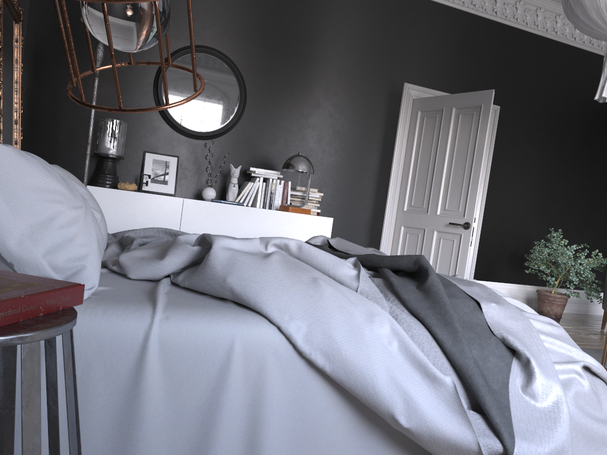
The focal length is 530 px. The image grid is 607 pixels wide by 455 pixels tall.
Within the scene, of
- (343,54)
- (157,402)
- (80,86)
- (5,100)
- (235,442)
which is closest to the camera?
(80,86)

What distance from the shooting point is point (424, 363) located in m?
1.71

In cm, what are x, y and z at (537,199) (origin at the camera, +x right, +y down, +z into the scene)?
(309, -51, 694)

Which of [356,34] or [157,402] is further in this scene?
[356,34]

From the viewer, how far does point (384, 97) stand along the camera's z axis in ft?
19.7

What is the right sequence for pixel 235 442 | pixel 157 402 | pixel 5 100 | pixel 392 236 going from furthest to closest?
pixel 392 236 > pixel 5 100 > pixel 235 442 > pixel 157 402

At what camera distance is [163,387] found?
1.57 meters

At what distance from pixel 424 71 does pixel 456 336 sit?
498 centimetres

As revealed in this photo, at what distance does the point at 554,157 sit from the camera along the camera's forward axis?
697cm

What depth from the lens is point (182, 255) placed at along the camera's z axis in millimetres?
1977

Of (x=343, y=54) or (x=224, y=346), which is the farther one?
(x=343, y=54)

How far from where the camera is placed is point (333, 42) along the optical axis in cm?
571

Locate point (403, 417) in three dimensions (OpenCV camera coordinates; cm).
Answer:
(32, 57, 166)

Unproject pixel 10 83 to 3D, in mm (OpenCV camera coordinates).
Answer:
(-2142, -1130, 3848)

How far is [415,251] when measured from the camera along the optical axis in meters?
5.96

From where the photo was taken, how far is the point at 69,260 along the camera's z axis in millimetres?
1607

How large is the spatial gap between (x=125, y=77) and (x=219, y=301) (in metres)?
3.91

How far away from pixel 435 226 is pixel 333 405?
422cm

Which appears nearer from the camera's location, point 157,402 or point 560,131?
point 157,402

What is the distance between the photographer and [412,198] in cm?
603

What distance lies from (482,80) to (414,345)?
5528 millimetres

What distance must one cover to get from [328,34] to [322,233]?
2.22 meters

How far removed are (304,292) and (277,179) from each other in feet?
11.7
